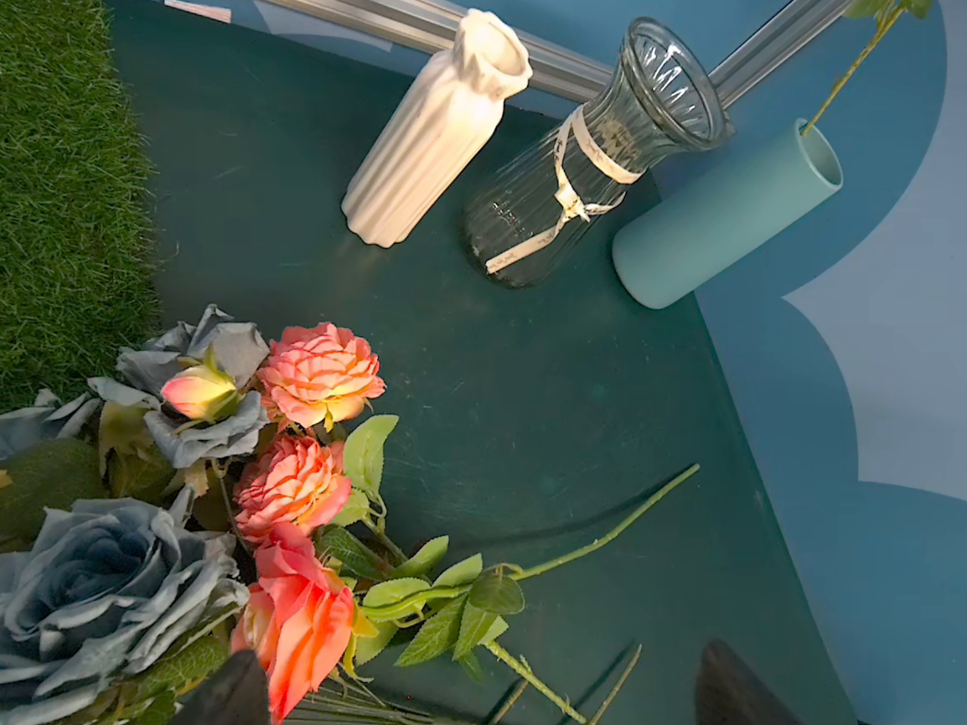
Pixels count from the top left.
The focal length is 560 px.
Is the claim 'the white ribbed vase located at (450, 111) is nearer the camera than the teal vase located at (685, 240)' true?
=> yes
Suppose the white ribbed vase located at (450, 111) and the teal vase located at (685, 240) traded spots. Would the white ribbed vase located at (450, 111) then be farther from the camera than the teal vase located at (685, 240)?
=> yes
After a horizontal flip of the picture, which one should I tell a viewer is the rightmost, the teal vase located at (685, 240) or the white ribbed vase located at (450, 111)?
=> the white ribbed vase
